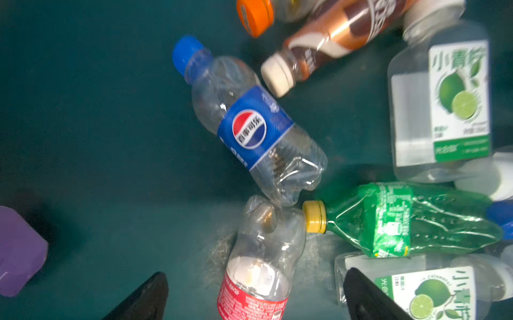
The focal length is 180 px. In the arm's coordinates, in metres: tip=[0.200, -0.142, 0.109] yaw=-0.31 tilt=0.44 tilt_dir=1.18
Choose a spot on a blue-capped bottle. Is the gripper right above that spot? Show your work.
Blue-capped bottle: at (237, 110)
Going straight down, the gripper lands at: (248, 234)
Gap right in the picture ≈ -0.008 m
Gap up in the picture ≈ 0.095 m
Picture right, in the arm's axes = (cos(yaw), sin(yaw)) = (cos(-0.31), sin(-0.31)) = (0.952, -0.305)
Picture up, in the arm's axes = (-sin(yaw), cos(yaw)) = (0.305, 0.952)
Move = gap right · picture right + gap up · picture up = -0.008 · (0.952, -0.305) + 0.095 · (0.305, 0.952) = (0.021, 0.093) m
New position = tip + move = (0.200, -0.142) + (0.021, 0.093) = (0.221, -0.049) m
Length of the move = √(0.021² + 0.093²) = 0.095 m
Lined up (within 0.02 m)? 0.095 ≥ 0.02, so no
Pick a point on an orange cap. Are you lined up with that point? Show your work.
Orange cap: at (255, 11)
Going straight down, the gripper lands at: (248, 234)
Gap right in the picture ≈ 0.006 m
Gap up in the picture ≈ 0.173 m
Picture right, in the arm's axes = (cos(yaw), sin(yaw)) = (cos(-0.31), sin(-0.31)) = (0.952, -0.305)
Picture up, in the arm's axes = (-sin(yaw), cos(yaw)) = (0.305, 0.952)
Move = gap right · picture right + gap up · picture up = 0.006 · (0.952, -0.305) + 0.173 · (0.305, 0.952) = (0.058, 0.163) m
New position = tip + move = (0.200, -0.142) + (0.058, 0.163) = (0.258, 0.021) m
Length of the move = √(0.058² + 0.163²) = 0.173 m
Lined up (within 0.02 m)? 0.173 ≥ 0.02, so no
